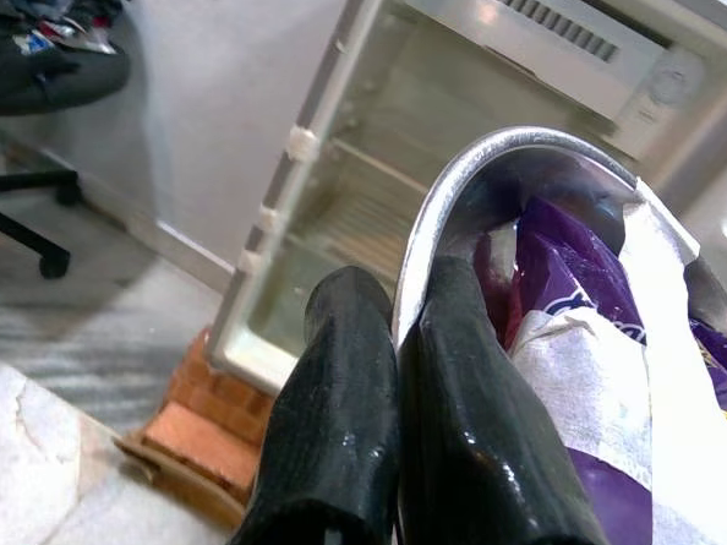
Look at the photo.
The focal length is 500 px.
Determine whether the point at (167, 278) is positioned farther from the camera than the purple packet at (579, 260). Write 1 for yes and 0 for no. 1
